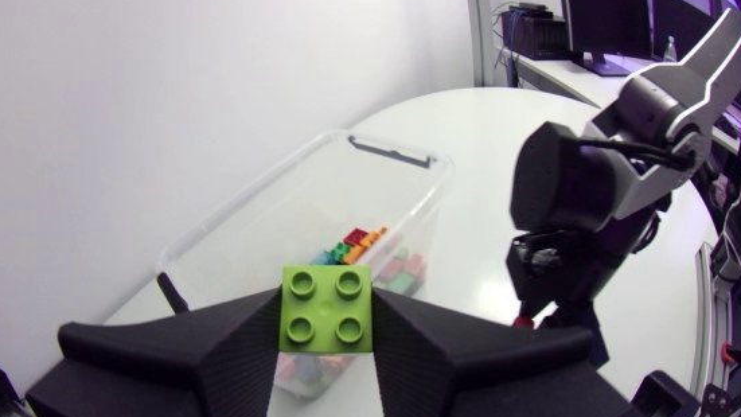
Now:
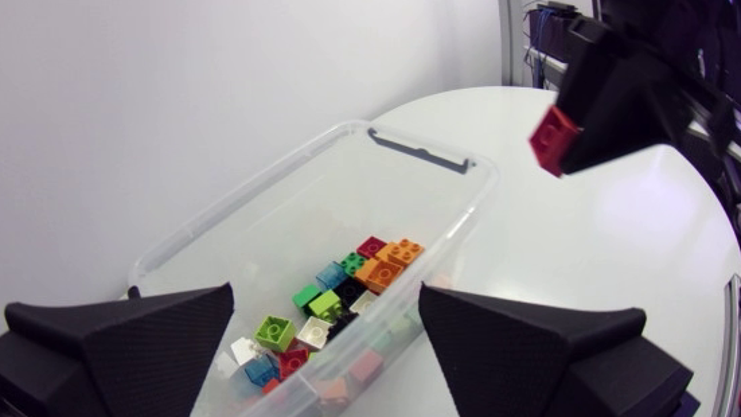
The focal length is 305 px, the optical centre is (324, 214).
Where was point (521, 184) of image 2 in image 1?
[488, 177]
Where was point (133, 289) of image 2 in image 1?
[162, 276]
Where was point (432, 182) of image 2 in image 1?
[402, 177]
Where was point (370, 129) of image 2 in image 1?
[350, 137]
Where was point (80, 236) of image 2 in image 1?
[91, 241]
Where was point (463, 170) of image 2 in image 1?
[427, 165]
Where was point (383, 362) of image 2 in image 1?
hidden
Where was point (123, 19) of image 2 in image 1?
[126, 42]
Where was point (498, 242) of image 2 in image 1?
[467, 228]
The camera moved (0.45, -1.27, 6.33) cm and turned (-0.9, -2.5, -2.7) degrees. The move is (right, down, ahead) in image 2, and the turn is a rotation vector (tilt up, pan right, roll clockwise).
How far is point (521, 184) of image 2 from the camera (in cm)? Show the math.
In image 1: (488, 177)
Lens distortion: too large to triangulate
Estimated depth ≈ 43.4 cm
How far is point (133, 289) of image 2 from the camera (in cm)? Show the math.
In image 1: (162, 276)
Lens distortion: too large to triangulate
Estimated depth ≈ 19.6 cm
